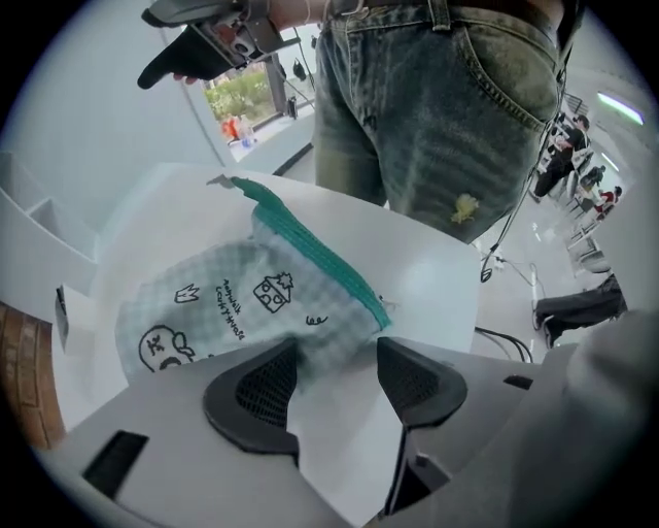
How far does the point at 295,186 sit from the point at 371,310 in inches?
6.64

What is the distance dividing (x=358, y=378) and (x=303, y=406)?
0.153 ft

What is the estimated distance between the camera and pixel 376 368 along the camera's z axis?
0.336 ft

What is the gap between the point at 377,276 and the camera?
5.34 inches

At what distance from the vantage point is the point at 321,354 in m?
0.09

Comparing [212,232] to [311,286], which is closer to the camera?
[311,286]

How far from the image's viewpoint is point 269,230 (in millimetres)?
101

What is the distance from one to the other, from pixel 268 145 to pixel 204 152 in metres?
0.57

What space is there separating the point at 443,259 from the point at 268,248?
0.16 m

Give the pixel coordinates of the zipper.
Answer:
[318,253]

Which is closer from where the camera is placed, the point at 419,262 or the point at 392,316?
the point at 392,316

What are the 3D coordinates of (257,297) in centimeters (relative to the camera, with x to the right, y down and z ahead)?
(-5.0, 2.3, 9.6)

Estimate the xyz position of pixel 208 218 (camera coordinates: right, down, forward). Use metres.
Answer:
(-0.171, -0.060, 0.174)

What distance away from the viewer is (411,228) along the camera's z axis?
0.504ft

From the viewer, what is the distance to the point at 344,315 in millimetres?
96

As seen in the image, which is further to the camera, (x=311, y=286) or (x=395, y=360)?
(x=311, y=286)

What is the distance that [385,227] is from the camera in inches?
6.12

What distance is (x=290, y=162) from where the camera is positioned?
4.652 feet
